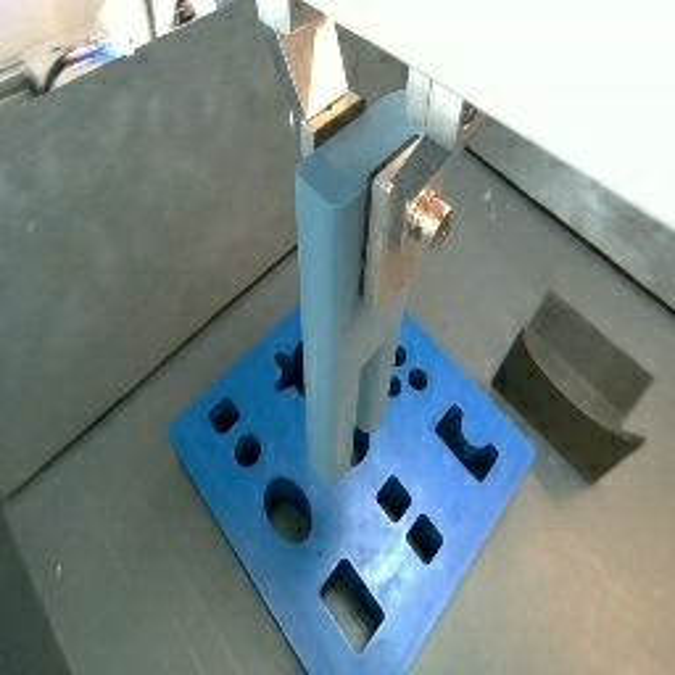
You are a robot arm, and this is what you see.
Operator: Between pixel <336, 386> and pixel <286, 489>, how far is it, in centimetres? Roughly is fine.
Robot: 20 centimeters
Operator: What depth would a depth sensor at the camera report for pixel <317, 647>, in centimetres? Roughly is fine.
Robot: 29 centimeters
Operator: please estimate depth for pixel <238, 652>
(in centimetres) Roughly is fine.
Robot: 32 centimeters
